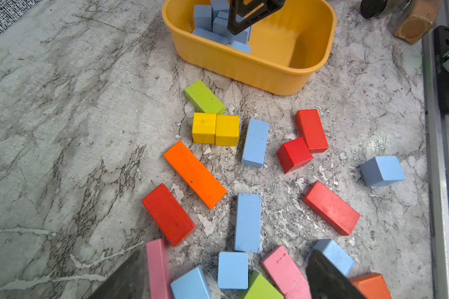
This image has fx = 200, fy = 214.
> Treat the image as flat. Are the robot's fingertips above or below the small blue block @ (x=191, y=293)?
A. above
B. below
A. above
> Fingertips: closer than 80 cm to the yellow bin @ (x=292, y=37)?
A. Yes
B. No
A. Yes
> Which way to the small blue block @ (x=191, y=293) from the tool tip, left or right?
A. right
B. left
B. left
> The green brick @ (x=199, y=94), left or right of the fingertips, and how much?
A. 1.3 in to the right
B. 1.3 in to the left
B. 1.3 in to the left
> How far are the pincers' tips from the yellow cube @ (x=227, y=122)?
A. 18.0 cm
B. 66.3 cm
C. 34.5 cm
A. 18.0 cm
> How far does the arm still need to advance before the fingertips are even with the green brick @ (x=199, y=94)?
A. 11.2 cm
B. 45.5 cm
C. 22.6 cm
C. 22.6 cm
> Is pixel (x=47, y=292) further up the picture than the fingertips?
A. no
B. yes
A. no
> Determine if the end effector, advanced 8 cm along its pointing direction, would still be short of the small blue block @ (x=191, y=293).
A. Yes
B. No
B. No
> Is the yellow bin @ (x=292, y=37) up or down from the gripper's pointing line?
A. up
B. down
A. up
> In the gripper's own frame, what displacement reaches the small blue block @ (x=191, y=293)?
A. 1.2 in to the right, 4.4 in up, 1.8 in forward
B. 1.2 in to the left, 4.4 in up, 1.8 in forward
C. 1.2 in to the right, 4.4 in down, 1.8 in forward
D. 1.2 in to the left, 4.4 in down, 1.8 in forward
D. 1.2 in to the left, 4.4 in down, 1.8 in forward
